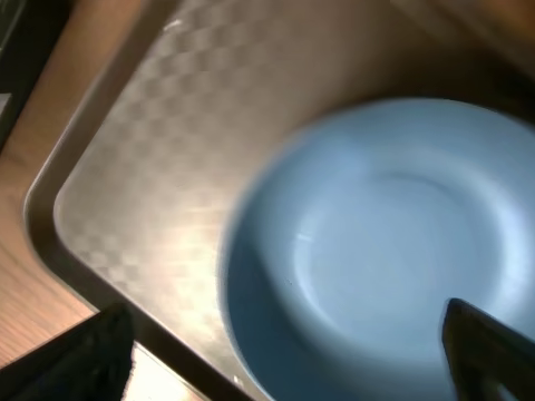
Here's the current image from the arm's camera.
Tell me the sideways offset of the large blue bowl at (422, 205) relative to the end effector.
right 8.8 cm
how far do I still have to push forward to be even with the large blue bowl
roughly 13.1 cm
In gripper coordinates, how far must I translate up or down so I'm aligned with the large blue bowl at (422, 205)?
down 2.6 cm
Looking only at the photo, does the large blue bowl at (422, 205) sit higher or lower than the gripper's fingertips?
higher
